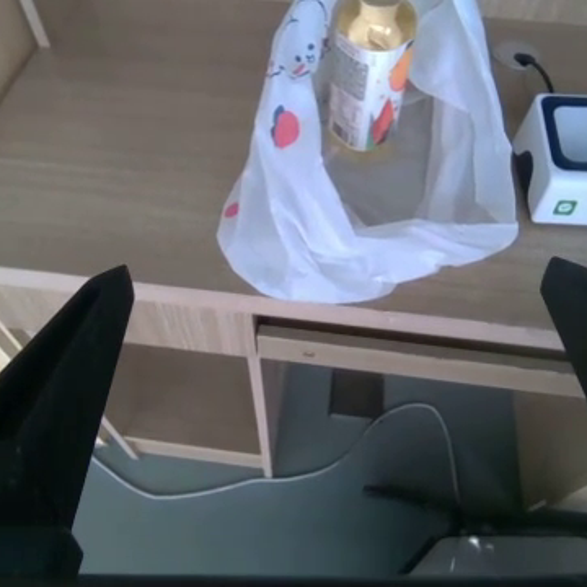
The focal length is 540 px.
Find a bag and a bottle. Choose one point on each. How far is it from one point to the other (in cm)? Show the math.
Bag: at (341, 225), depth ~ 36.5 cm
Bottle: at (374, 33), depth ~ 45.6 cm
Difference in the image plane ~ 18.1 cm
Depth difference = 45.6 - 36.5 = 9.1 cm
Total distance = sqrt(difference in the image plane**2 + depth difference**2) = sqrt(18.1**2 + 9.1**2) = 20.3 cm
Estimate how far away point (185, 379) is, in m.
1.085
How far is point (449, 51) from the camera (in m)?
0.505
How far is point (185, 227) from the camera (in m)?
0.514
